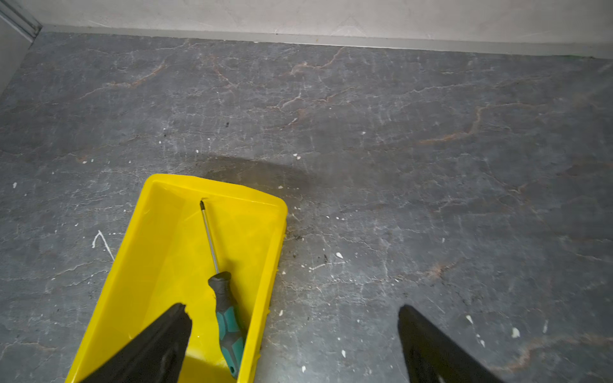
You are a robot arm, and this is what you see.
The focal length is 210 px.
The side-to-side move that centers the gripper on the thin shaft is 0.123 m left.
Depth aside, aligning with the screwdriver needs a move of 0.080 m left and 0.157 m down.
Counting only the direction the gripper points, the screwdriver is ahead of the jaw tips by 0.090 m.
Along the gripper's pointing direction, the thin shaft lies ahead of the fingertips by 0.169 m.
